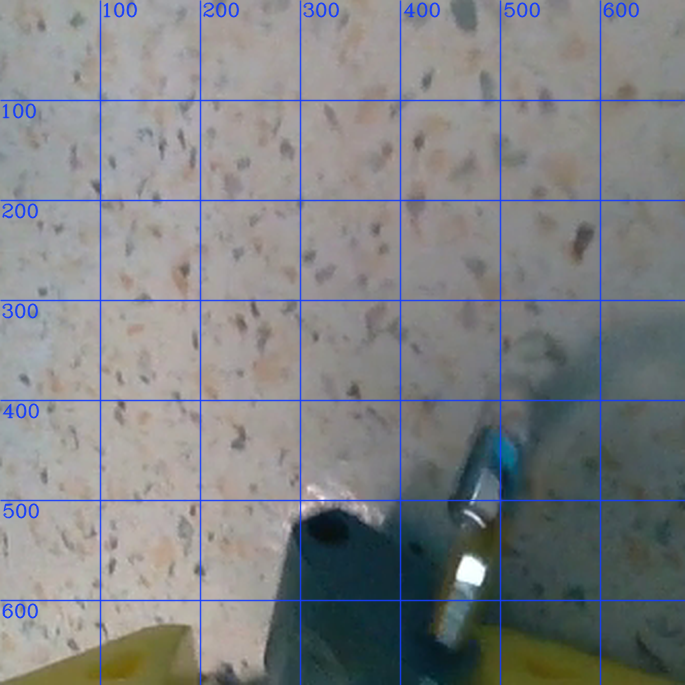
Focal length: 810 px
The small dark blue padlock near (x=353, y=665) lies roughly 1 cm from the fingertips.
